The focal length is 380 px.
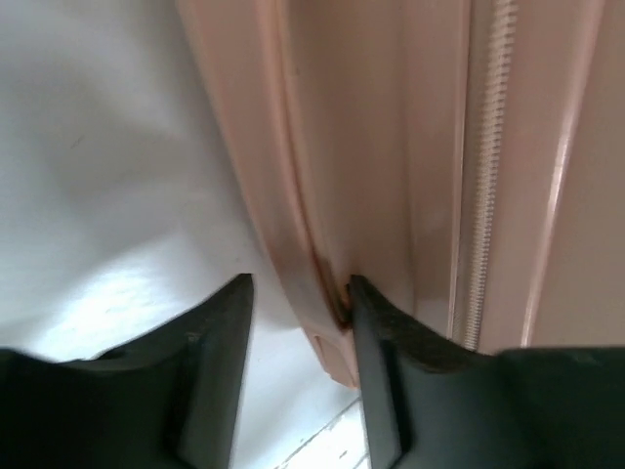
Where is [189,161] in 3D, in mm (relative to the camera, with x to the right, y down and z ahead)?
(-51, -32, 156)

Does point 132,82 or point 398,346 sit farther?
point 132,82

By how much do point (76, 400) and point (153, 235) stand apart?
112 millimetres

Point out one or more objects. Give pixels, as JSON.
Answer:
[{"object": "zipper", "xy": [479, 195]}, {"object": "luggage", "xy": [391, 147]}]

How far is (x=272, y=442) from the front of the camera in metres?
0.267

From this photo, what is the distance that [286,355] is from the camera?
0.837 ft

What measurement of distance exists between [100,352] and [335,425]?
265mm

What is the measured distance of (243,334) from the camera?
133 mm

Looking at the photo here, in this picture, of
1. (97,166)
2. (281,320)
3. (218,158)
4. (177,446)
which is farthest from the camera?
(281,320)

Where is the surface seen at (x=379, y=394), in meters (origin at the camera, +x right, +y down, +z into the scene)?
(0.014, 0.035, 0.086)

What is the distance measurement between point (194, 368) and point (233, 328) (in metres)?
0.037

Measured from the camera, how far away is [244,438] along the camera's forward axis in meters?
0.237

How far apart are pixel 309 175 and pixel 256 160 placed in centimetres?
1.7

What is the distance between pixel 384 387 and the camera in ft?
0.262

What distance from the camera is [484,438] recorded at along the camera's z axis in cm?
4.1

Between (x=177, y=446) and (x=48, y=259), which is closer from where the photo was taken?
(x=177, y=446)

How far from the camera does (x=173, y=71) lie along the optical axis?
14.1 centimetres

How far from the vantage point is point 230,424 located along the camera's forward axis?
115 mm
